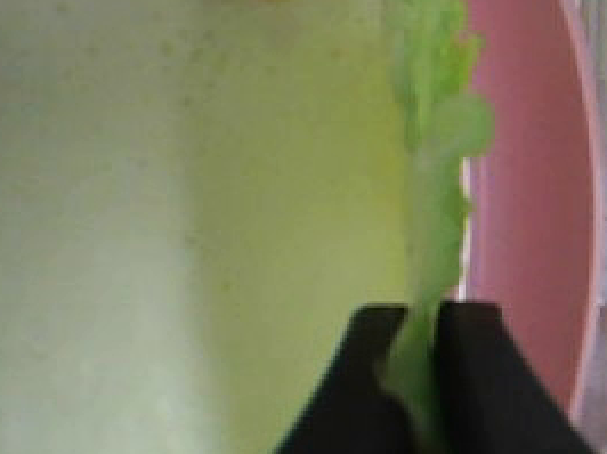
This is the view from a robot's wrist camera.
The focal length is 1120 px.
Tell which is farther away: point (498, 354) or point (557, 10). Answer: point (557, 10)
Tell me how far into the scene point (85, 345) sits, measured from the camera. [inches] Answer: 5.9 inches
Can you see whether point (496, 334) or point (583, 320) is farther from the camera? Answer: point (583, 320)
What's the distance to point (343, 263) from the camera position, in inches? Answer: 6.9 inches
What's the camera's distance to point (183, 101), in inches? Answer: 5.8 inches
